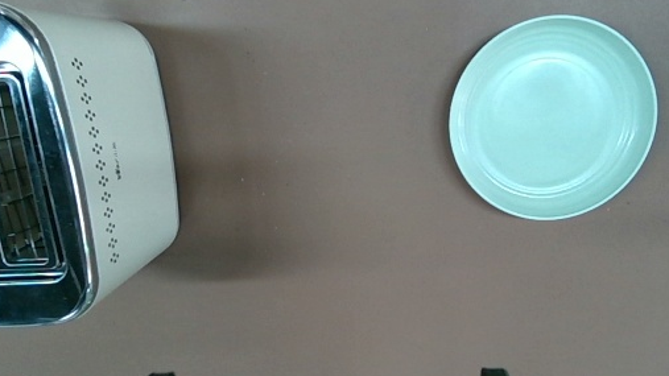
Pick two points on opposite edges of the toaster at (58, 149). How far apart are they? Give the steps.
Physical size ~ 24.2 cm
Opposite edges: (58, 15), (58, 322)
Apparent size = 322 - 15 = 307 px
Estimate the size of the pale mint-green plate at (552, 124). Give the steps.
Physical size ~ 19.9 cm
Opposite edges: (450, 118), (656, 118)
Apparent size = 656 - 450 = 206 px
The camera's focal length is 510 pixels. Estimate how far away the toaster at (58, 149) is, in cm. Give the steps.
Distance = focal length * physical size / apparent size = 510 * 24.2 / 307 = 40.2 cm
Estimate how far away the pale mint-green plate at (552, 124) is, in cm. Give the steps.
Distance = focal length * physical size / apparent size = 510 * 19.9 / 206 = 49.3 cm
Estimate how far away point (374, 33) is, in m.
0.51
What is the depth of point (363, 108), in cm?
52.8
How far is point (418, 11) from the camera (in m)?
0.50
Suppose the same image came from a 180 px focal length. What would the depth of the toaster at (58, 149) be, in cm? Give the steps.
Distance = focal length * physical size / apparent size = 180 * 24.2 / 307 = 14.2 cm
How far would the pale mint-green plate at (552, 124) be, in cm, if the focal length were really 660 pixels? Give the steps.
Distance = focal length * physical size / apparent size = 660 * 19.9 / 206 = 63.8 cm
